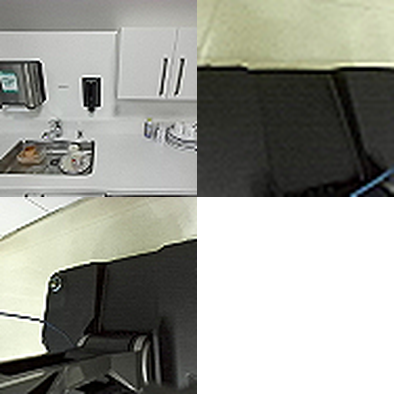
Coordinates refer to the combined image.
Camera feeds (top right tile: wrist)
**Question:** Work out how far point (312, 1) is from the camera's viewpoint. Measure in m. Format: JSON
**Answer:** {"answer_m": 1.000}

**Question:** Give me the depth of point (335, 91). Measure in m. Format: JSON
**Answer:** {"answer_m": 0.652}

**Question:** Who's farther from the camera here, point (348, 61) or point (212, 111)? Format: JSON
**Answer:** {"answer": "point (348, 61)"}

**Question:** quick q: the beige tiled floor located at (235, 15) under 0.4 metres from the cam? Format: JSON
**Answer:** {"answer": false}

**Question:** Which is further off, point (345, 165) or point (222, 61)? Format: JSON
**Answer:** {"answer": "point (222, 61)"}

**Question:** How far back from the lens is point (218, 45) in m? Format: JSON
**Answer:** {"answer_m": 0.854}

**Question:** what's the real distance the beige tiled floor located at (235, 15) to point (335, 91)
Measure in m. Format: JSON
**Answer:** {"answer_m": 0.411}

